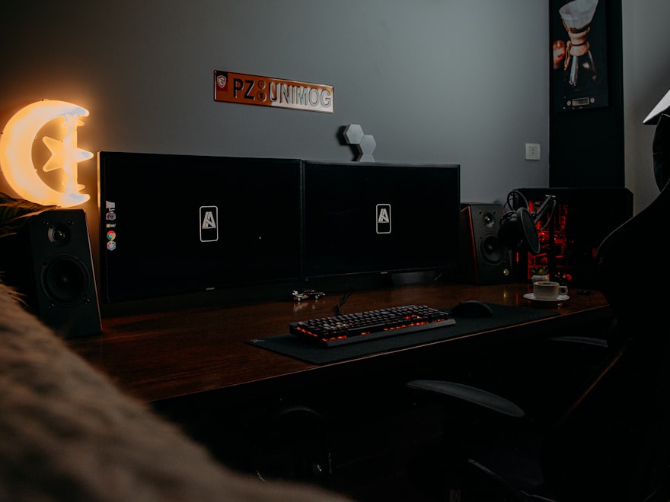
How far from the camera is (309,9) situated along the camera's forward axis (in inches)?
79.4

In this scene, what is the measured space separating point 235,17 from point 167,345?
1.18m

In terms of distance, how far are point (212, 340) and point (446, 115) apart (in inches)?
64.8

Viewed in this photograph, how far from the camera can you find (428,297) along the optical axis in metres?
1.89

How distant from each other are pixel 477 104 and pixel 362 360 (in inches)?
73.0

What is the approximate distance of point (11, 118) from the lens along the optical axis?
1428mm

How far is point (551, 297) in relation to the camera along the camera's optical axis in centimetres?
175

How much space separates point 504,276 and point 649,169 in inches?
43.0

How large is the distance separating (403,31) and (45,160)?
1.51m

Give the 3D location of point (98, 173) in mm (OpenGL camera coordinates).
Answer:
(-613, 202, -1391)

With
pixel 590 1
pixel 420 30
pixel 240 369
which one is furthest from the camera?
pixel 590 1

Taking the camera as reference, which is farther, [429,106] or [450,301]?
[429,106]

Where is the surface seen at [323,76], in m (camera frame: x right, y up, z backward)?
(-0.04, 0.66, -2.06)

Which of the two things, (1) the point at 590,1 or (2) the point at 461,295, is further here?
(1) the point at 590,1

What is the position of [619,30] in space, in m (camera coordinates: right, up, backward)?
(1.39, 1.08, -2.72)

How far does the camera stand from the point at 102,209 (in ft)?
4.45

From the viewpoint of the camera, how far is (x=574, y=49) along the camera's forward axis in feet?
9.40

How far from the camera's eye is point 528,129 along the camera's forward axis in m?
2.86

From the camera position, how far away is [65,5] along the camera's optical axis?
152 centimetres

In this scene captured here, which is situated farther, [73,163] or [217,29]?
[217,29]

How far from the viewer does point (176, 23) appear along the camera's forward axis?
5.63 feet

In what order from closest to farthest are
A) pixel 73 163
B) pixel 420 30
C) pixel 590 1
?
pixel 73 163
pixel 420 30
pixel 590 1

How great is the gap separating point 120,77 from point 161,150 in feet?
0.80
